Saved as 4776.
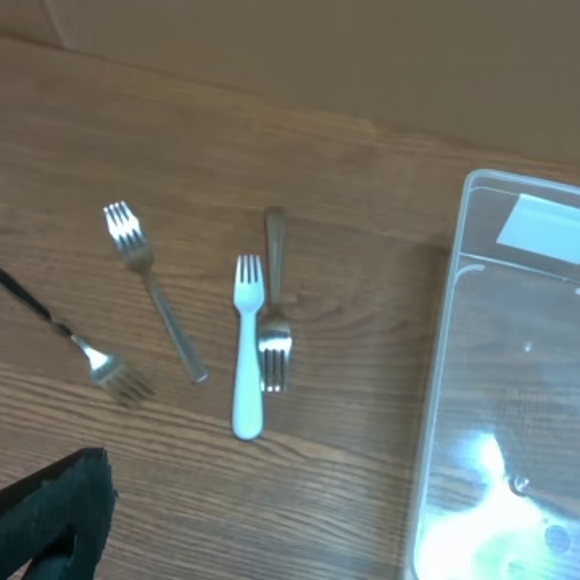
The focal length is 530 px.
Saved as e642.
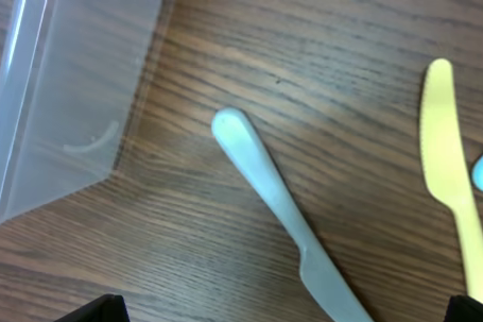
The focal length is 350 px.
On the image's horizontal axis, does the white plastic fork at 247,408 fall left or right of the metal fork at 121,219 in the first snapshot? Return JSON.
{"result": "right"}

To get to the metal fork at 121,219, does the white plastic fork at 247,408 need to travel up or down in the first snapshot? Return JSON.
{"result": "up"}

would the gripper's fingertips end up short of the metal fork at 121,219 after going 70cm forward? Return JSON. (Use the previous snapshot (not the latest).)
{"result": false}

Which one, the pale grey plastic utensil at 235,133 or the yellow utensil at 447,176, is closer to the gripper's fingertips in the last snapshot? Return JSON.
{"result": "pale grey plastic utensil"}

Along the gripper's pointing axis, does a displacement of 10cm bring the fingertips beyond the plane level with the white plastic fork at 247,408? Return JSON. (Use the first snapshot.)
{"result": false}

